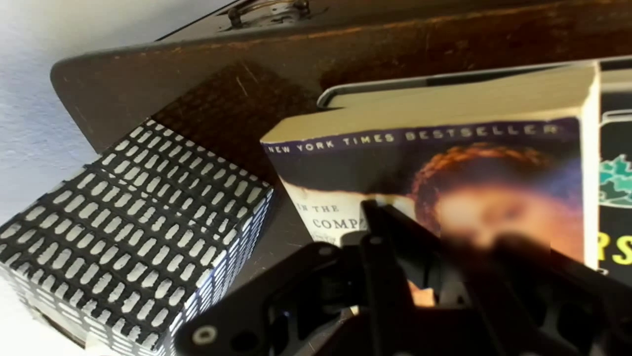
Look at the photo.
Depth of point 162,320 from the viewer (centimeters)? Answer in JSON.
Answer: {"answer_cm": 19.7}
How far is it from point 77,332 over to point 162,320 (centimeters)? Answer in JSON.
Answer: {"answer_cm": 6.4}
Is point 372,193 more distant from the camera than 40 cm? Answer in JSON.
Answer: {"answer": false}
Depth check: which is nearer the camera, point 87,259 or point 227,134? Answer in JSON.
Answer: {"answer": "point 87,259"}
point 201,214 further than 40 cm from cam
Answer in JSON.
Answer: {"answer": false}
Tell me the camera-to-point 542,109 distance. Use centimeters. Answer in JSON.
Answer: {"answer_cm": 11.1}
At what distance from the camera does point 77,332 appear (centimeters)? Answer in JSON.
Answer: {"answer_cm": 21.7}
